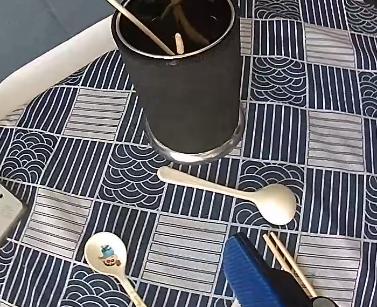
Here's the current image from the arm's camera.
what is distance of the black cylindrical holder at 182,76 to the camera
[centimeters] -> 25 cm, roughly.
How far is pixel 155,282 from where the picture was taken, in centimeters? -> The depth is 32 cm.
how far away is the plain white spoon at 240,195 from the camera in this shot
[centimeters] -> 34 cm.
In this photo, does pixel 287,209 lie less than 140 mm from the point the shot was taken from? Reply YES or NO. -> NO
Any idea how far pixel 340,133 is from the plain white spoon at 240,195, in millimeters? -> Close to 149 mm.
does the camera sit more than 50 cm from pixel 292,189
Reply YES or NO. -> NO
